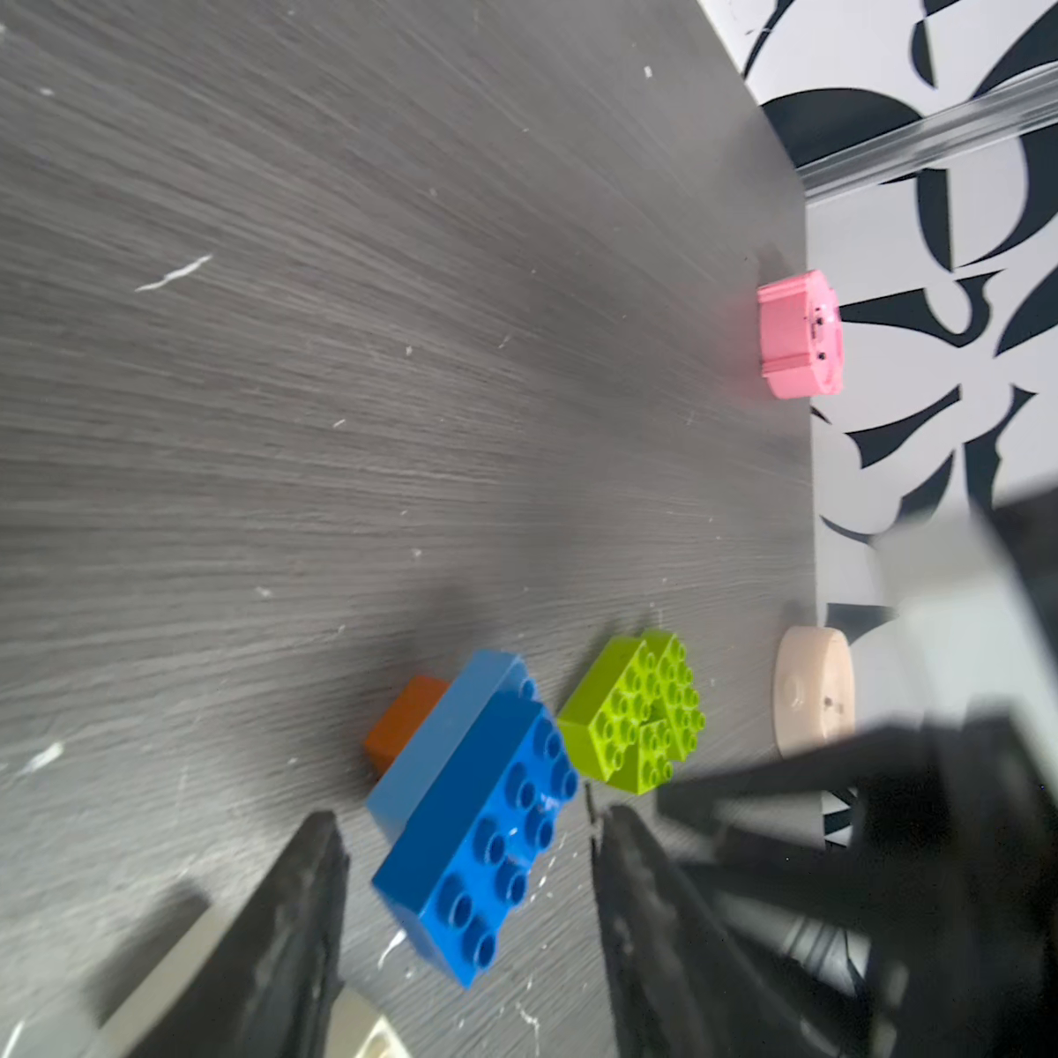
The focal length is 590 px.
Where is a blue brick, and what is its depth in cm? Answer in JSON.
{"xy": [482, 824], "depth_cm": 14.9}
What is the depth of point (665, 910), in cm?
7.1
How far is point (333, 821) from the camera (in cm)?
9.0
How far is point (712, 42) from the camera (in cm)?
47.4
